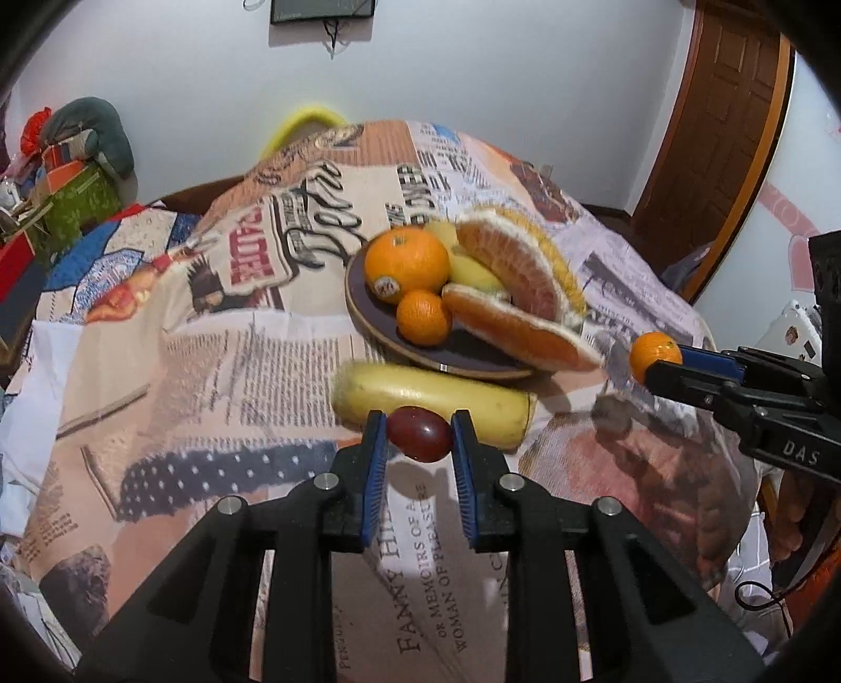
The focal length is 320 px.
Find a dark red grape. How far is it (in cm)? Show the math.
Position in the image: (419, 434)
Opposite edges: (413, 459), (425, 408)
Apparent size = sqrt((425 - 413)^2 + (459 - 408)^2) = 52 px
Real size: about 2.0 cm
Depth = focal length * real size / apparent size = 320 * 2.0 / 52 = 12.3 cm
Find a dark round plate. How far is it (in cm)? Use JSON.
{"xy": [368, 316], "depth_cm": 21.6}
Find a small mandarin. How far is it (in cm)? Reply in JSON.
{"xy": [423, 317], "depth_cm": 20.0}
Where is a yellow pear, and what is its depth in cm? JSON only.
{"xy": [473, 271], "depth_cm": 23.7}
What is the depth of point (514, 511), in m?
0.07
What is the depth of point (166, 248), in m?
0.58
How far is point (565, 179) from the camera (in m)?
1.68
